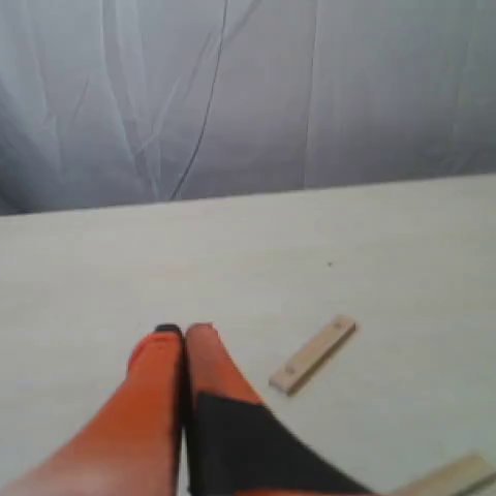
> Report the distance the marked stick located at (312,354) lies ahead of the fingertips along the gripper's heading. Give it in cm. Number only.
25.6
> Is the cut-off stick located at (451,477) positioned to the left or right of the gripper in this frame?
right
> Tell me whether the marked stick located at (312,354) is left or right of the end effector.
right
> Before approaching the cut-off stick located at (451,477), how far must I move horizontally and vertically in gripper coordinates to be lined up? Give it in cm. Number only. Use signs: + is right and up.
(16.8, -18.9)
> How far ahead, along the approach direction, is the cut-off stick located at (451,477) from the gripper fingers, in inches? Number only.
5.7
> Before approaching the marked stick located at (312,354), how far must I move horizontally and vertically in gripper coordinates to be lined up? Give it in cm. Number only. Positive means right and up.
(10.7, -17.6)
